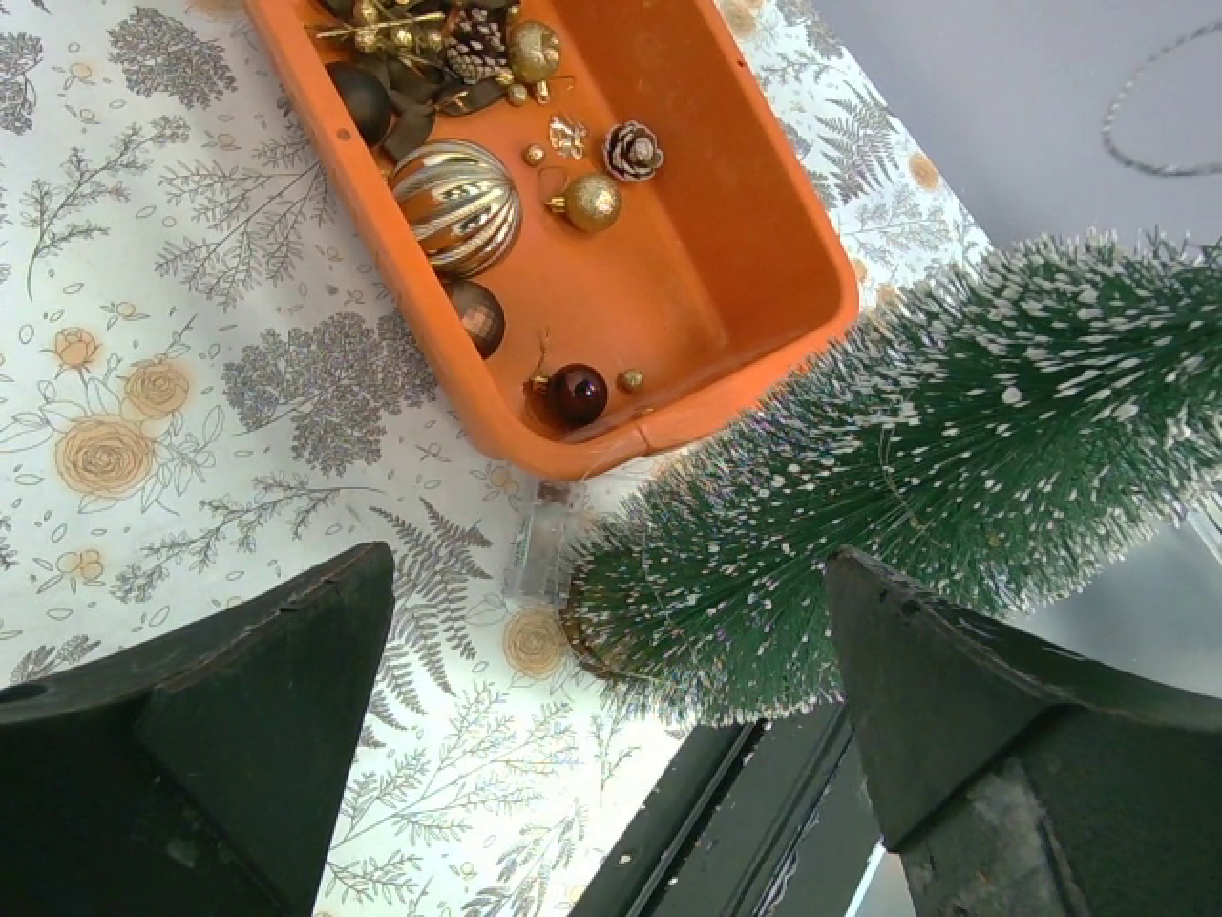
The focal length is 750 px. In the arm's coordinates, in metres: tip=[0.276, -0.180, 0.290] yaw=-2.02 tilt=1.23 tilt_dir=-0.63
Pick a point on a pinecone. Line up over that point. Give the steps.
Pinecone: pixel (634, 157)
Spot straight below the gripper: (360, 652)
Gap right in the picture ~ 0.138 m
Gap up in the picture ~ 0.334 m
Picture right, in the arm's axes = (cos(yaw), sin(yaw)) = (cos(-2.02), sin(-2.02)) = (-0.434, -0.901)
Picture up, in the arm's axes = (-sin(yaw), cos(yaw)) = (0.901, -0.434)
Move = gap right * picture right + gap up * picture up = 0.138 * (-0.434, -0.901) + 0.334 * (0.901, -0.434) = (0.241, -0.269) m
Goal = tip + move = (0.276, -0.180) + (0.241, -0.269) = (0.517, -0.449) m
Distance to move = sqrt(0.241**2 + (-0.269)**2) = 0.361 m
Lined up before moving (within 0.02 m)? 0.361 >= 0.02, so no
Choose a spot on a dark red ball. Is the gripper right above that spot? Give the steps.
Dark red ball: pixel (575, 386)
Spot straight below the gripper: (360, 652)
Gap right in the picture ~ 0.099 m
Gap up in the picture ~ 0.156 m
Picture right, in the arm's axes = (cos(yaw), sin(yaw)) = (cos(-2.02), sin(-2.02)) = (-0.434, -0.901)
Picture up, in the arm's axes = (-sin(yaw), cos(yaw)) = (0.901, -0.434)
Move = gap right * picture right + gap up * picture up = 0.099 * (-0.434, -0.901) + 0.156 * (0.901, -0.434) = (0.098, -0.157) m
Goal = tip + move = (0.276, -0.180) + (0.098, -0.157) = (0.374, -0.337) m
Distance to move = sqrt(0.098**2 + (-0.157)**2) = 0.185 m
Lined up (within 0.02 m)? 0.185 >= 0.02, so no
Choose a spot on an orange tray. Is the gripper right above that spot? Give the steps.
Orange tray: pixel (718, 281)
Spot straight below the gripper: (360, 652)
Gap right in the picture ~ 0.215 m
Gap up in the picture ~ 0.267 m
Picture right, in the arm's axes = (cos(yaw), sin(yaw)) = (cos(-2.02), sin(-2.02)) = (-0.434, -0.901)
Picture up, in the arm's axes = (-sin(yaw), cos(yaw)) = (0.901, -0.434)
Move = gap right * picture right + gap up * picture up = 0.215 * (-0.434, -0.901) + 0.267 * (0.901, -0.434) = (0.147, -0.310) m
Goal = tip + move = (0.276, -0.180) + (0.147, -0.310) = (0.423, -0.490) m
Distance to move = sqrt(0.147**2 + (-0.310)**2) = 0.343 m
Lined up (within 0.02 m)? 0.343 >= 0.02, so no
